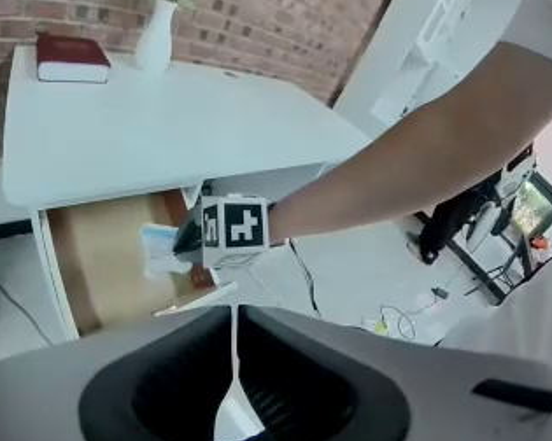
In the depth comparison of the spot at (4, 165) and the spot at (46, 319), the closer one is the spot at (4, 165).
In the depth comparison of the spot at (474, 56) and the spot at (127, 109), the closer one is the spot at (127, 109).
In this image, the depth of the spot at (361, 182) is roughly 287 millimeters.
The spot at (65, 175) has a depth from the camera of 286 millimeters.
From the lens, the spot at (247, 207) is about 317 millimeters away.
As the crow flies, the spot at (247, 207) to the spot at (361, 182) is 134 millimeters.
